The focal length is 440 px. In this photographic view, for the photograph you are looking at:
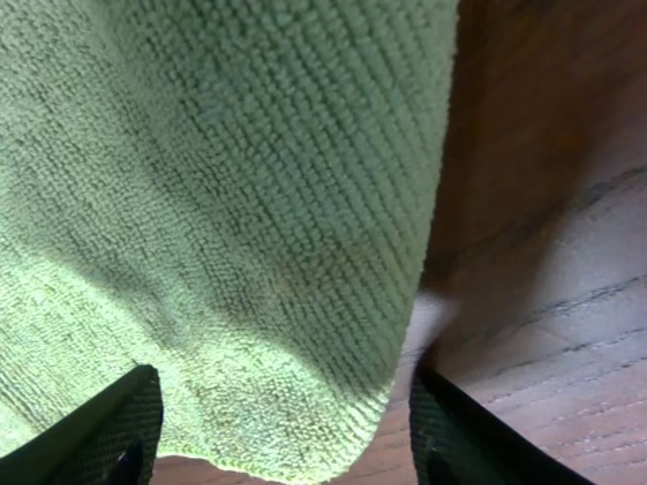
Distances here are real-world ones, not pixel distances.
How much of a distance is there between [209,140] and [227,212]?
0.043 ft

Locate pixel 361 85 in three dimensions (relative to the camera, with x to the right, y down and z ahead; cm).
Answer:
(0.5, -2.2, 6.1)

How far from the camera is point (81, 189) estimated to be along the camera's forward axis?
0.083m

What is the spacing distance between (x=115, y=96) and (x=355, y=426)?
3.16 inches

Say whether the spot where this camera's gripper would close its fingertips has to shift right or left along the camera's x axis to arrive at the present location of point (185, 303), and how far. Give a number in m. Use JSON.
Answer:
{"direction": "left", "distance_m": 0.021}

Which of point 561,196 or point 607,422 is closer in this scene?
point 561,196

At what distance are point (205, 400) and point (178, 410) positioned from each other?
0.011 metres

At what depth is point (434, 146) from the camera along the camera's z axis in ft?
0.215

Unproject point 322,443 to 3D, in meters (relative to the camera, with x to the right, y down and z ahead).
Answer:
(0.000, 0.045, 0.099)

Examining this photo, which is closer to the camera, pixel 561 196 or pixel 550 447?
pixel 561 196

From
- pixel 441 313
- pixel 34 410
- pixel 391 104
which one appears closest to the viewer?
pixel 391 104

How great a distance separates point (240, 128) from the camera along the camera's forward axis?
0.222 feet

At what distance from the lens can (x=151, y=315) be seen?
0.316 feet

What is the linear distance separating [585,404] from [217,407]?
0.079m

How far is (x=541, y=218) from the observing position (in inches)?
2.79

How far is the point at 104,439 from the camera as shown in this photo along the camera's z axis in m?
0.066

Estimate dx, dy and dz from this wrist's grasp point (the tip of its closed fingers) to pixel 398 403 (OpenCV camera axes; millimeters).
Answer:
(25, 2, 6)

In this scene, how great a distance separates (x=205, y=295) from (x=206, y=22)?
0.168ft

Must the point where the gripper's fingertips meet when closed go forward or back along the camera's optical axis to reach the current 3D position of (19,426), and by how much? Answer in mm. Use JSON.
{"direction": "forward", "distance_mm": 41}

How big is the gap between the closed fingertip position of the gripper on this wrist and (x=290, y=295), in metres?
0.028

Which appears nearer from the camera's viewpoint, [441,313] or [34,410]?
[441,313]

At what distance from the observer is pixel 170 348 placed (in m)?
0.100

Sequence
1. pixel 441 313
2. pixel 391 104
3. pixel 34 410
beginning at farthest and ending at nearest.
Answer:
pixel 34 410, pixel 441 313, pixel 391 104

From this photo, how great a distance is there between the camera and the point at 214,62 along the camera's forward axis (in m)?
0.063

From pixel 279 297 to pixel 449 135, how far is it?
0.041 m

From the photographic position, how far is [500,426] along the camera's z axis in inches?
2.71

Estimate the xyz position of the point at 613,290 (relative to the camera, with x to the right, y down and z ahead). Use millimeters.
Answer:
(47, 8, 75)
